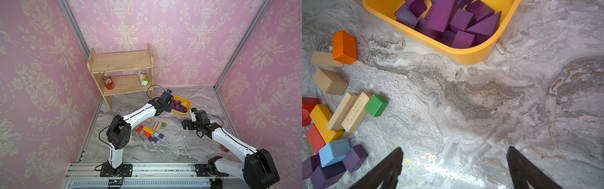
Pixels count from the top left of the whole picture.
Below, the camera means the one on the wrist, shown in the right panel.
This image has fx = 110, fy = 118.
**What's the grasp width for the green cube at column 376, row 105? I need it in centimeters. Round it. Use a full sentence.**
For the green cube at column 376, row 105, the width is 3 cm.

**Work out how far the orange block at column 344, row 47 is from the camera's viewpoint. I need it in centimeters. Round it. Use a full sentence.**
The distance from the camera to the orange block at column 344, row 47 is 23 cm.

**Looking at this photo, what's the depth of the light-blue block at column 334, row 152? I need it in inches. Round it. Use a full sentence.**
The z-distance from the camera to the light-blue block at column 334, row 152 is 7 in.

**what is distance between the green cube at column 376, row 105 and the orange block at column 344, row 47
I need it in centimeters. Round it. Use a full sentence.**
Taking depth into account, the green cube at column 376, row 105 and the orange block at column 344, row 47 are 15 cm apart.

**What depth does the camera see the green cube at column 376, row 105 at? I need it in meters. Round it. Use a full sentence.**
The range from the camera to the green cube at column 376, row 105 is 0.20 m.

